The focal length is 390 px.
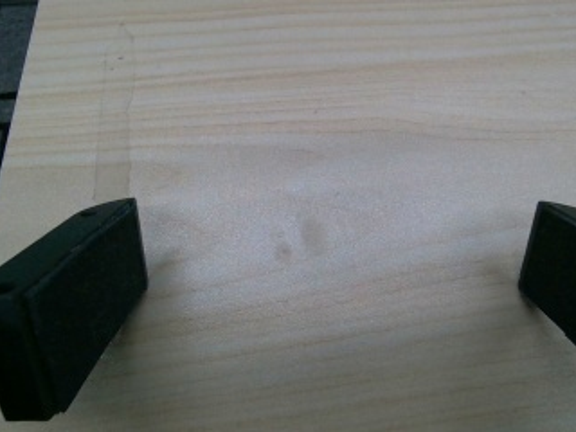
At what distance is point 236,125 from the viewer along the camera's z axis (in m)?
0.158

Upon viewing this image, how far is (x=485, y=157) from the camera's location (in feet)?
0.494

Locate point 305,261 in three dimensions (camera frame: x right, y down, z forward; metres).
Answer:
(0.006, 0.016, 0.135)

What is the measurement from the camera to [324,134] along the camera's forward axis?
0.512ft

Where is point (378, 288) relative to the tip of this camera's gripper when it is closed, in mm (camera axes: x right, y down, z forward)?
(16, 23, 20)

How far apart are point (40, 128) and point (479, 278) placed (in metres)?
0.175

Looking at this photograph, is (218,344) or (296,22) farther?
(296,22)

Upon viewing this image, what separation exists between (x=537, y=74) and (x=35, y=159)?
0.689 feet

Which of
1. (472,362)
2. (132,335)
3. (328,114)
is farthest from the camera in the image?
(328,114)

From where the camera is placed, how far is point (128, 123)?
0.159 meters

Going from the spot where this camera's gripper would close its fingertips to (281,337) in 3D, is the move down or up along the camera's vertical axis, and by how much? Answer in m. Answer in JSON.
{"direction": "down", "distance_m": 0.037}

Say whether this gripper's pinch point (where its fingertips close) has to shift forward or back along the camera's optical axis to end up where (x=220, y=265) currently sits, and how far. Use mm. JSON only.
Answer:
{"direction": "forward", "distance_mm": 24}

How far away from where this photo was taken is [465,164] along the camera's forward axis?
14.9 cm

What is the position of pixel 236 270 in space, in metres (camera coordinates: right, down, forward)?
(-0.017, 0.019, 0.134)

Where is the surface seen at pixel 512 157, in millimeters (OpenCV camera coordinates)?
(89, -23, 150)

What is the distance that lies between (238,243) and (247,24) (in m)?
0.105

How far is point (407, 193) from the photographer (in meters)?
0.145

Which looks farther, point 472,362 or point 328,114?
point 328,114

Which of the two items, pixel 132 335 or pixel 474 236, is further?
pixel 474 236

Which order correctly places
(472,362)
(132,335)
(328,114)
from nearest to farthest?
(132,335) → (472,362) → (328,114)

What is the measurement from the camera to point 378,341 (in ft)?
0.408

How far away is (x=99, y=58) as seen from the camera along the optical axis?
173 mm

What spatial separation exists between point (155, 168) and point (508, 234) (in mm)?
133

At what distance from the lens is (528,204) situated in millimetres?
139

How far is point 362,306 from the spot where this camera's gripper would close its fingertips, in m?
0.035

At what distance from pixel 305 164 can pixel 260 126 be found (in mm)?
25

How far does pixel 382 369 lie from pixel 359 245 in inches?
1.63
